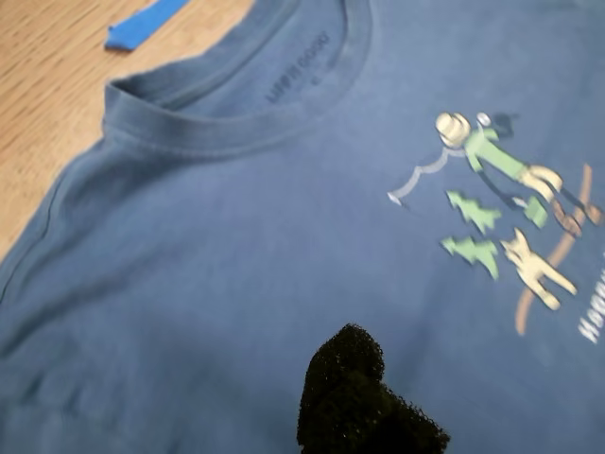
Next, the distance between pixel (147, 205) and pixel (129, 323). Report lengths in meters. 0.057 m
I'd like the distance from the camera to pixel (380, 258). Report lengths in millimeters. 171 mm
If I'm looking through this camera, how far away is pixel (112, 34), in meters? 0.194 m
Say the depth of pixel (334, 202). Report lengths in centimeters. 17.8 cm
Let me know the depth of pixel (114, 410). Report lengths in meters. 0.140 m
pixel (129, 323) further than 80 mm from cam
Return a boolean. true
